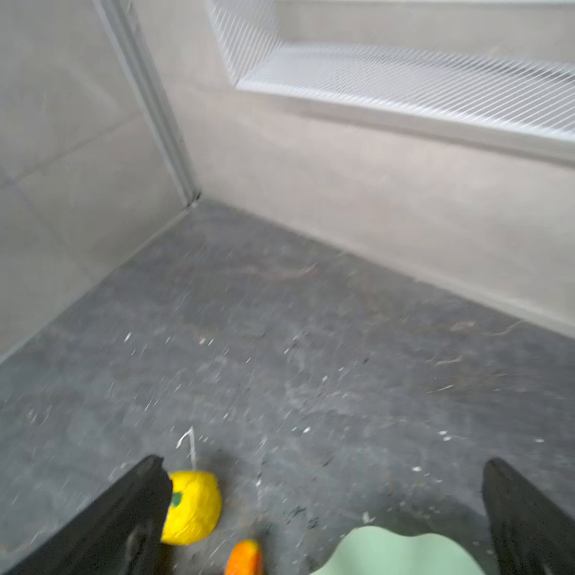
Trimming one side off the image so that the yellow fruit located at x=193, y=513 stays in, which side goes, the left or right? -> right
Drag the yellow fruit located at x=193, y=513 horizontally toward the nearest side edge of the frame. Which of its sides is at the front, left or right? -> left
